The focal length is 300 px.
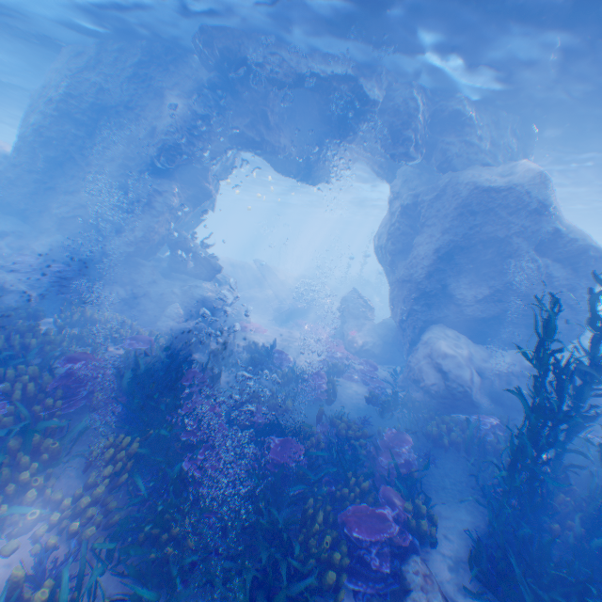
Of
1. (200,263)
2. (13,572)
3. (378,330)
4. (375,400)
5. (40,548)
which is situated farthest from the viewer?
(378,330)

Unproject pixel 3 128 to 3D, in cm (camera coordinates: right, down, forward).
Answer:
(-3095, -1795, 3130)

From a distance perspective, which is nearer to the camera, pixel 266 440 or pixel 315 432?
pixel 266 440

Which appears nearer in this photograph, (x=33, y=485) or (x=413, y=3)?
(x=33, y=485)

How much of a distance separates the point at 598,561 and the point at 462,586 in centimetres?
323

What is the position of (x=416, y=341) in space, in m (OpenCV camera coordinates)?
(5.36, 1.90, 14.01)

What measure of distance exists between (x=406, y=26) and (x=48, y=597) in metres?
14.7

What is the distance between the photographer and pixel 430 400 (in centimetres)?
1115

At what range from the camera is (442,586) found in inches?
231

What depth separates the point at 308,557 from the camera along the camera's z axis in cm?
534

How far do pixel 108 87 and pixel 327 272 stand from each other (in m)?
37.1

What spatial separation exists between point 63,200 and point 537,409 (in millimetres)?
19665

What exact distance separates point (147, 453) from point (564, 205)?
34.4 metres

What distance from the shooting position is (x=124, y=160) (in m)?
14.2

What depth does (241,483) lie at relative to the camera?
661cm

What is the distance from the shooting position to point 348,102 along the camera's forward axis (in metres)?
11.3

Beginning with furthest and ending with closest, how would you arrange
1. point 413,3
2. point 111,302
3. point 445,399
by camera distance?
1. point 111,302
2. point 445,399
3. point 413,3

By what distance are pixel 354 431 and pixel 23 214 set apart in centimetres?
1889

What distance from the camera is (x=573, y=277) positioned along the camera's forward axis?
1096 cm

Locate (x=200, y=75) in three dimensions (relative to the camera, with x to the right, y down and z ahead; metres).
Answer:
(-4.19, -9.42, 12.59)

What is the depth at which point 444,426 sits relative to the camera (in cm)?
1003

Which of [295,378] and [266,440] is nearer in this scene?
[266,440]

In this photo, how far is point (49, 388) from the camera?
19.7ft
